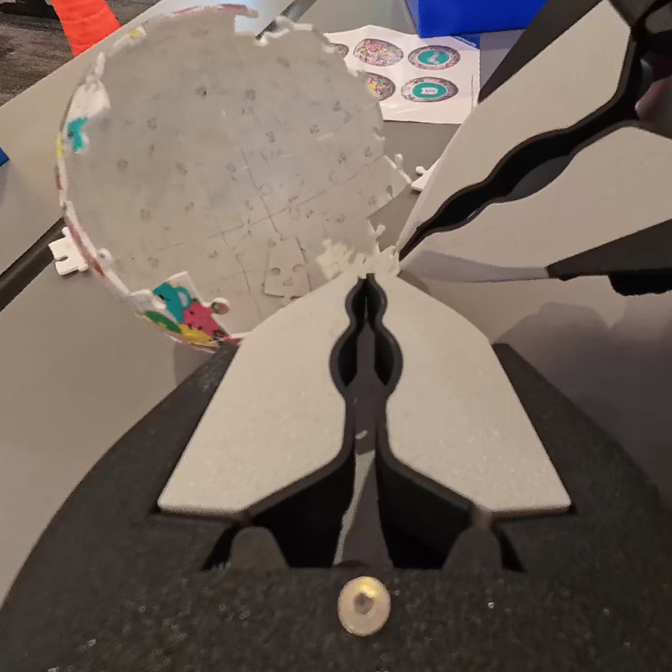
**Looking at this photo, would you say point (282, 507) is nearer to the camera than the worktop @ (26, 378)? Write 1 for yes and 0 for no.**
1

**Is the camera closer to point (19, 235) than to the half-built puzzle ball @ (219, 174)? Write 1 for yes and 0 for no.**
0

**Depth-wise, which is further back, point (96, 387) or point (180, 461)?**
Point (96, 387) is farther.

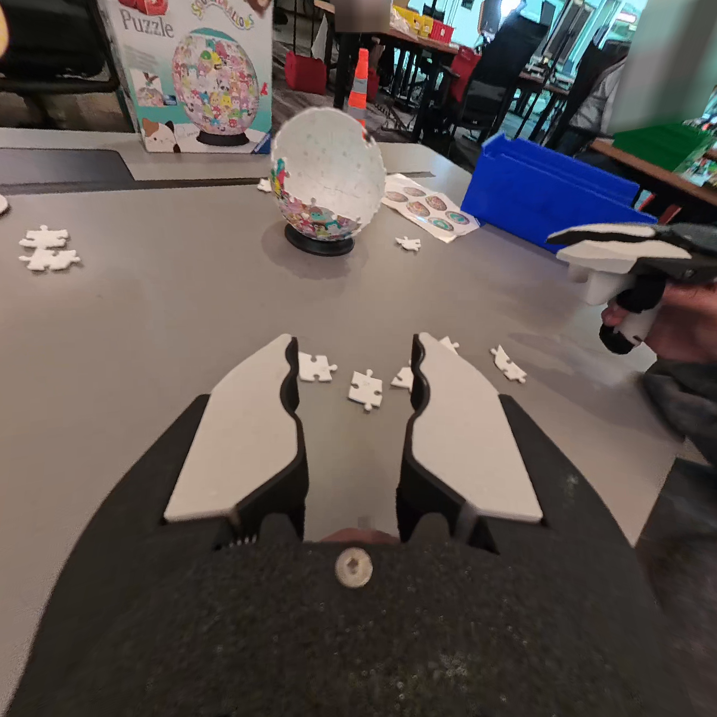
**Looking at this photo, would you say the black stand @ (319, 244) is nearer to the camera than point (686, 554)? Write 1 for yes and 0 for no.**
0

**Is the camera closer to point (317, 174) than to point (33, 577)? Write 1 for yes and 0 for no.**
0

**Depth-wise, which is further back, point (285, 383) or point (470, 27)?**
Point (470, 27) is farther.

